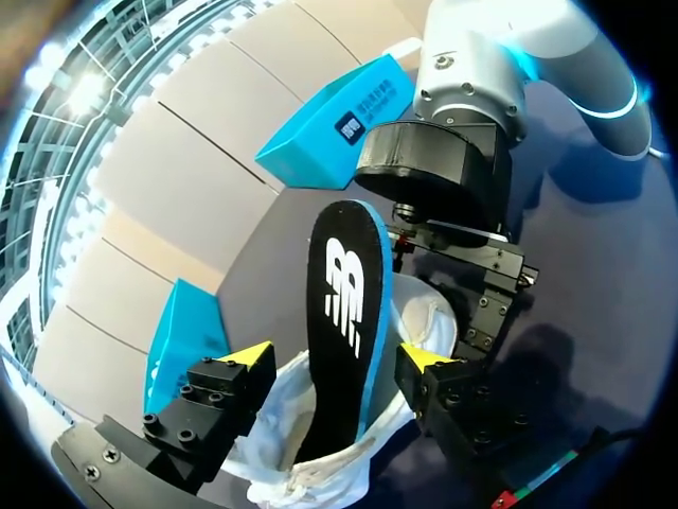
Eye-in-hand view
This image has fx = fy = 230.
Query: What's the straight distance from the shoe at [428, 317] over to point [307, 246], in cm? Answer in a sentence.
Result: Measured in 3D, the distance from the shoe at [428, 317] to point [307, 246] is 31.7 cm.
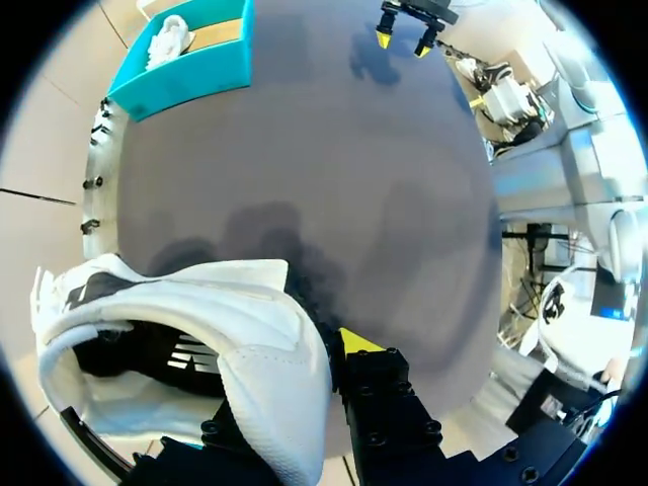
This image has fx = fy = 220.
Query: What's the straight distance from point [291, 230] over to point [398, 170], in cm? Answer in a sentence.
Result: Measured in 3D, the distance from point [291, 230] to point [398, 170] is 25.0 cm.
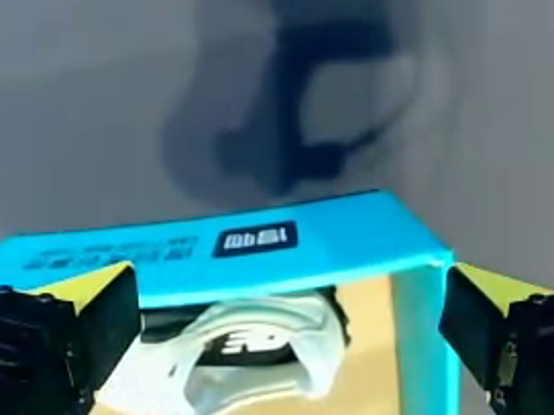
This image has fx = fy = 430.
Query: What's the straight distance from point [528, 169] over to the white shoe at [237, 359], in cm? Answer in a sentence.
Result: Measured in 3D, the distance from point [528, 169] to the white shoe at [237, 359] is 31.0 cm.
